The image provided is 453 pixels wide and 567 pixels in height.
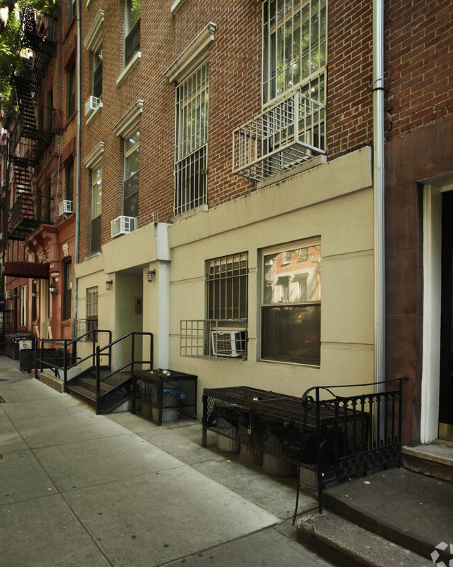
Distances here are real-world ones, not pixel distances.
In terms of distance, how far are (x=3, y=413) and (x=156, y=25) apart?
8.24 metres

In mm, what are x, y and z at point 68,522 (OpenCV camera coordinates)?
(-1366, 2065, 3855)

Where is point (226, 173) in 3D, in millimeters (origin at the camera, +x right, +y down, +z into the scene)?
(0, -1783, 7132)

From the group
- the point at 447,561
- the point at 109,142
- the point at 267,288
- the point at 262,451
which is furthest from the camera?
the point at 109,142

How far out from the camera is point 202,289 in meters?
7.65

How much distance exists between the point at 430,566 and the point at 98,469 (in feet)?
11.9

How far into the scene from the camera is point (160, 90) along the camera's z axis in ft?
29.5

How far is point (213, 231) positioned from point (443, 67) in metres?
4.00

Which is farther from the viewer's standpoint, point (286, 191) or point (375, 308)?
point (286, 191)

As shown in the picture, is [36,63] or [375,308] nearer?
[375,308]

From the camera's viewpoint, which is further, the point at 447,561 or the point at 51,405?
the point at 51,405

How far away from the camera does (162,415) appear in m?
7.18

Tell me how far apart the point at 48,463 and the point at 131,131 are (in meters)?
7.62

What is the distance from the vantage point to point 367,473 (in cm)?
434

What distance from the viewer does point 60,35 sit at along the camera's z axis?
52.5 ft

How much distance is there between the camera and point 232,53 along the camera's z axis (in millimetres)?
7066

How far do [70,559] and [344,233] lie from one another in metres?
4.01

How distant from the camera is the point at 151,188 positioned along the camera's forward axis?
366 inches

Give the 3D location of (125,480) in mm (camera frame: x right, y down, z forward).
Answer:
(-1094, 2124, 4796)

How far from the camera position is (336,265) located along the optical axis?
512 centimetres

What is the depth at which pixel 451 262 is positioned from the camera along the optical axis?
4475 millimetres

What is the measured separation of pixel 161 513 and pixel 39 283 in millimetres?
16076

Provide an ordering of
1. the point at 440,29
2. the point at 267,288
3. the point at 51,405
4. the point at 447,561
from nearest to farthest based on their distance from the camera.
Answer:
the point at 447,561 < the point at 440,29 < the point at 267,288 < the point at 51,405
